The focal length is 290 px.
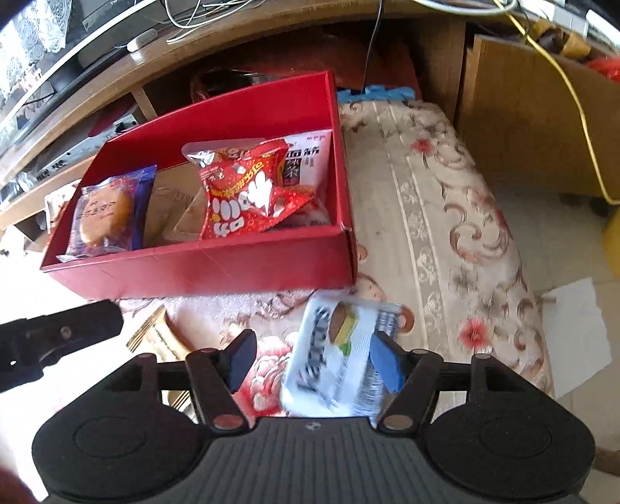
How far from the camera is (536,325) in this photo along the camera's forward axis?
15.5 centimetres

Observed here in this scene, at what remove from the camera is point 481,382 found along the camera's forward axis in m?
0.067

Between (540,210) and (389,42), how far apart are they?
0.452 meters

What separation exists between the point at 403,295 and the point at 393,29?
1.534ft

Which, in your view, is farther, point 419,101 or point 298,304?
point 419,101

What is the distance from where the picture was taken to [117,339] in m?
0.208

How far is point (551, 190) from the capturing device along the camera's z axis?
33.5cm

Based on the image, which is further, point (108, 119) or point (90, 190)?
point (108, 119)

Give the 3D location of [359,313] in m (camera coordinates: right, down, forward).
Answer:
(0.028, 0.027, 0.173)

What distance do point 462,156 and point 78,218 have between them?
33.8cm

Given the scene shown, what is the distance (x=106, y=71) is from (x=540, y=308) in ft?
2.768

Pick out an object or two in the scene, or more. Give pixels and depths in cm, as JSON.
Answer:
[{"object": "red snack bag", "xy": [248, 193], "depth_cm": 18.7}, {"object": "blue-wrapped round cake", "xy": [104, 213], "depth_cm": 17.8}, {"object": "white-and-blue snack pack", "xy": [337, 353], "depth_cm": 16.0}, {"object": "white pack", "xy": [302, 159], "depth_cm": 22.9}, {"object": "red box", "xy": [202, 267], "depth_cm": 16.7}, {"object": "gold packet", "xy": [154, 333], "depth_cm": 20.5}]

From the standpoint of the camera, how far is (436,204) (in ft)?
0.689

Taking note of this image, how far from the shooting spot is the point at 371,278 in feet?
0.640

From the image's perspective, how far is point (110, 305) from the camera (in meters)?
0.111

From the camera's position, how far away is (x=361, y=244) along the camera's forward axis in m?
0.209

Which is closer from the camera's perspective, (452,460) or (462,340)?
(452,460)

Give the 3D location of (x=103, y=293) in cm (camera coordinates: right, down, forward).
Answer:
(-19.5, 2.3, 21.6)
